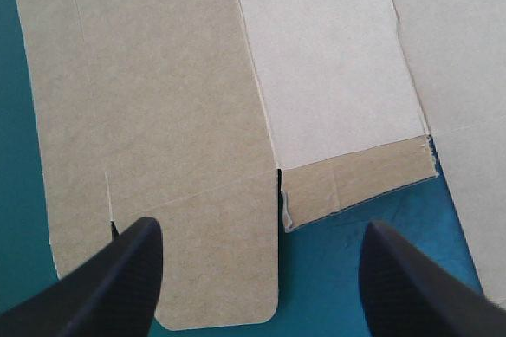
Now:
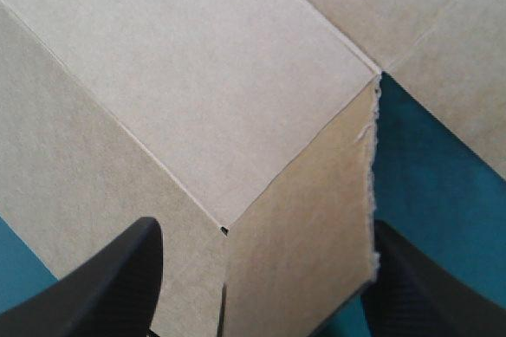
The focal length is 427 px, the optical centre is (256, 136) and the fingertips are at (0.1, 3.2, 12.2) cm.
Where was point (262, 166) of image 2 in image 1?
[330, 147]
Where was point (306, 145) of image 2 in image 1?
[364, 149]
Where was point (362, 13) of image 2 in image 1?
[437, 101]
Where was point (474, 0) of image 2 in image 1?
[494, 124]
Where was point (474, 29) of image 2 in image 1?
[486, 137]
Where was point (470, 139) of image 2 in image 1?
[453, 190]
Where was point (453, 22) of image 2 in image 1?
[479, 128]
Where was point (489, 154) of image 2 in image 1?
[458, 202]
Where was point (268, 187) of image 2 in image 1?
[325, 161]
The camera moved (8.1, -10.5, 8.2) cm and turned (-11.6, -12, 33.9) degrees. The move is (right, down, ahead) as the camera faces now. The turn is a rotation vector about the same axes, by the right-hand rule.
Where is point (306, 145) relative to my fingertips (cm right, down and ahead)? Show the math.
Match in image 1: (364, 149)
Lens distortion: small
Corrected for the turn = (364, 149) rotated by (11.6, 12, -33.9) degrees = (427, -34)
Shift in y = -34 - 145 = -179 px
Pixels from centre = -34 - 136 = -170 px
Depth = (focal length * move down - pixels from centre * move ahead) / shift = (427 * (-10.5) - (-170) * 8.2) / (-179) = (-4483.5 - (-1394)) / (-179) = -3089.5 / (-179) = 17.3 cm
Right of the camera = (x - centre x) * depth / focal length = (306 - 256) * 17.3 / 427 = 2.0 cm
Down from the camera = (y - centre y) * depth / focal length = (145 - 136) * 17.3 / 427 = 0.4 cm
Offset = (right, down, depth) - fingertips = (2.0, 0.4, 17.3) - (0.1, 3.2, 12.2) = (1.9, -2.8, 5.1) cm
Between the fingers? no
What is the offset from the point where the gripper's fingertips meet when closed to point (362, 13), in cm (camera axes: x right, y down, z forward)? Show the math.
Match in image 1: (437, 101)
Lens distortion: small
Corrected for the turn = (437, 101) rotated by (11.6, 12, -33.9) degrees = (476, -137)
Shift in y = -137 - 13 = -150 px
Pixels from centre = -137 - 136 = -273 px
Depth = (focal length * move down - pixels from centre * move ahead) / shift = (427 * (-10.5) - (-273) * 8.2) / (-150) = (-4483.5 - (-2238.6)) / (-150) = -2244.9 / (-150) = 15.0 cm
Right of the camera = (x - centre x) * depth / focal length = (362 - 256) * 15.0 / 427 = 3.7 cm
Down from the camera = (y - centre y) * depth / focal length = (13 - 136) * 15.0 / 427 = -4.3 cm
Offset = (right, down, depth) - fingertips = (3.7, -4.3, 15.0) - (0.1, 3.2, 12.2) = (3.6, -7.5, 2.8) cm
Between the fingers? no
